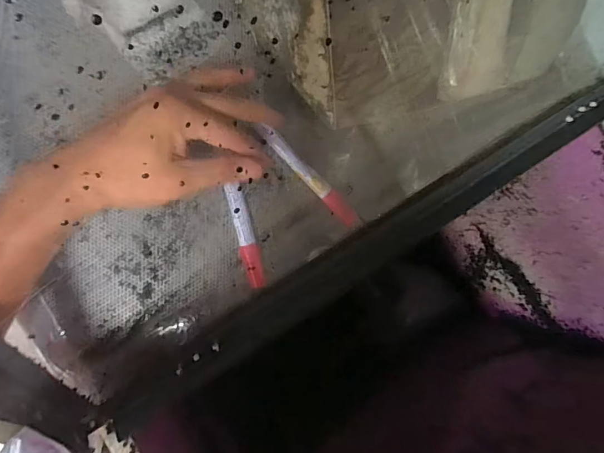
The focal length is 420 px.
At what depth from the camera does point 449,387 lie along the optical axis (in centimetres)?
78.2

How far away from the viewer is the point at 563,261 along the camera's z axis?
690mm

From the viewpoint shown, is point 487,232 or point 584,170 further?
point 487,232

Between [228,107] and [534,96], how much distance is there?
1.120 ft

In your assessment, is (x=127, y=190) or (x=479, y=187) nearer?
(x=127, y=190)

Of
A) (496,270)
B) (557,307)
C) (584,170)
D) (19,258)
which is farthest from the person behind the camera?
(496,270)

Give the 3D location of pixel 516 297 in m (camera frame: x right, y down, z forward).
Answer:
(0.411, 0.135, 0.856)

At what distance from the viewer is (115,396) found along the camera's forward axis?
34.9cm

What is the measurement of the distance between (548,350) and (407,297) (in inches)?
9.95

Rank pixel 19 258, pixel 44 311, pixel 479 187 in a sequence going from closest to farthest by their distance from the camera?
1. pixel 19 258
2. pixel 44 311
3. pixel 479 187

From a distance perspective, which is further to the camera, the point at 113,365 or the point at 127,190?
the point at 113,365

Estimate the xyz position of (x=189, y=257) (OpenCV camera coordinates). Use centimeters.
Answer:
(-10.2, 2.7, 37.0)

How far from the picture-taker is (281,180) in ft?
1.303

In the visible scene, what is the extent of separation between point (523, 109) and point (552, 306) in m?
0.453

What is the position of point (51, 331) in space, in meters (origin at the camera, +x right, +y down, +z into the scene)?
(-0.215, 0.089, 0.348)

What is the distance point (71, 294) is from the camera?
1.143ft

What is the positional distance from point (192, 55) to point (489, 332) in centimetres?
79.8

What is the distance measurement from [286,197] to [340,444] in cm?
54.8

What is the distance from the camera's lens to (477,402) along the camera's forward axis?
2.382 feet

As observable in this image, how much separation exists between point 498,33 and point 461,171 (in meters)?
0.128

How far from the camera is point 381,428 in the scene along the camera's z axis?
0.749 meters

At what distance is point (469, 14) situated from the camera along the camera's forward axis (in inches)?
13.29

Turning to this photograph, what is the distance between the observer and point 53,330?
0.349 metres
